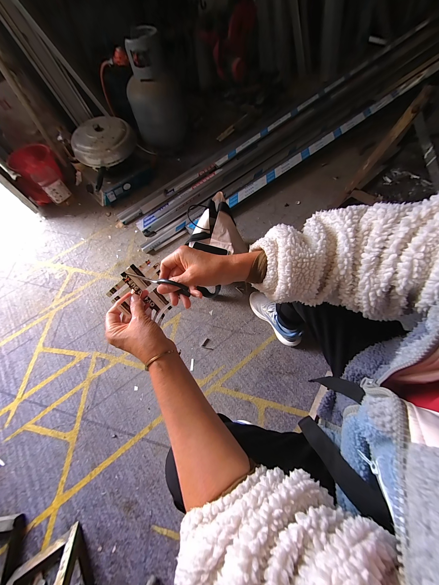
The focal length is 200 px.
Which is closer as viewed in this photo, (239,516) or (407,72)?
(239,516)

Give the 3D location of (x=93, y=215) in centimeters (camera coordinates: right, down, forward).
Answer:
(-74.5, -45.2, 120.2)

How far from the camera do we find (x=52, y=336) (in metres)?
0.87

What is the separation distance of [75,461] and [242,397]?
1.947ft

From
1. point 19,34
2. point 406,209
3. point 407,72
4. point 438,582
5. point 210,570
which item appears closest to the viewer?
point 438,582

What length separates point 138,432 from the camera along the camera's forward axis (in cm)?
70.1

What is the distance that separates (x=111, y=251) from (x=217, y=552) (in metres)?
1.15

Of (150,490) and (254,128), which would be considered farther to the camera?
(254,128)

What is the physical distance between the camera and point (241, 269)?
1.072 feet

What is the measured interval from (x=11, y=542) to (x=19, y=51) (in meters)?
2.08

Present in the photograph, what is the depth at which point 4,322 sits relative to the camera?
914mm

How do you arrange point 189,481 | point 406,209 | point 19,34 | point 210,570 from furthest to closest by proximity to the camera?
1. point 19,34
2. point 406,209
3. point 189,481
4. point 210,570

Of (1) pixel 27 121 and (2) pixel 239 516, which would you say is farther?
(1) pixel 27 121

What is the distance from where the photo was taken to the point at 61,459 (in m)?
0.68

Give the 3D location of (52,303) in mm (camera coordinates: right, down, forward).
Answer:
(-782, 52, 953)

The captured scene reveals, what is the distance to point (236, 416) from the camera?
27.96 inches

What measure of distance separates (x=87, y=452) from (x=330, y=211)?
979 mm

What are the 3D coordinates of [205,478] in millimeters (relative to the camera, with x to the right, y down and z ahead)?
(-15, 200, 219)

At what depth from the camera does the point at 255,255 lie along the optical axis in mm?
334

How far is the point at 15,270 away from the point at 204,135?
5.038 ft

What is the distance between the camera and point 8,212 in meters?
1.23

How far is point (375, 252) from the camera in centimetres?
26.8

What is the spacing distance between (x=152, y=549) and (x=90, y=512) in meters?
0.21
